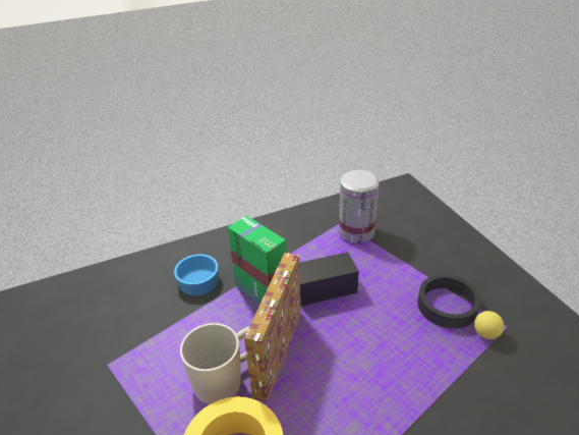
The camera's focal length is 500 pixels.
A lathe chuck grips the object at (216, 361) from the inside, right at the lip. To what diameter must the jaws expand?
6.9 cm.
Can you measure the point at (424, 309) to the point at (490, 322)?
9.6 cm.
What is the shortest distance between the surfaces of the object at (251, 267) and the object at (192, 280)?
2.8 cm.
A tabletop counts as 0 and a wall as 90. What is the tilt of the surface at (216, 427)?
90°.
